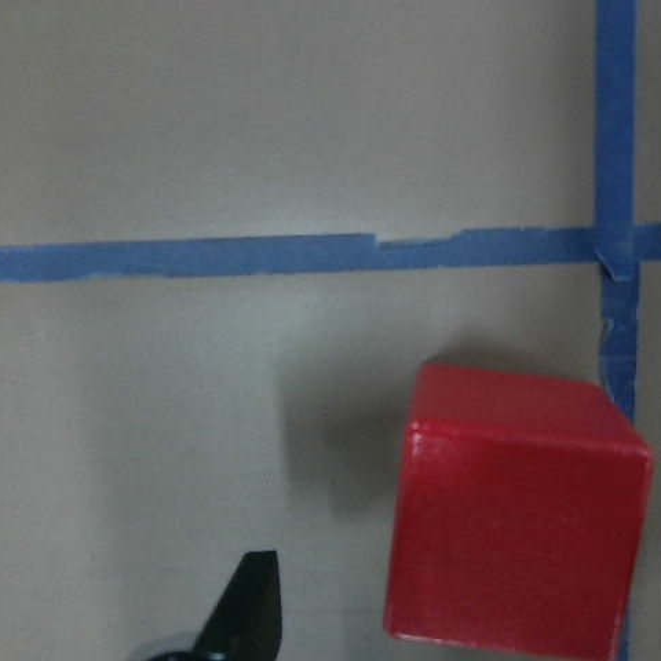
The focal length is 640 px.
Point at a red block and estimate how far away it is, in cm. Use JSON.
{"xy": [519, 511], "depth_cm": 12.3}
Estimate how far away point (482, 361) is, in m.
0.17
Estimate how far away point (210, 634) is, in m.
0.11
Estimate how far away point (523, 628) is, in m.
0.13
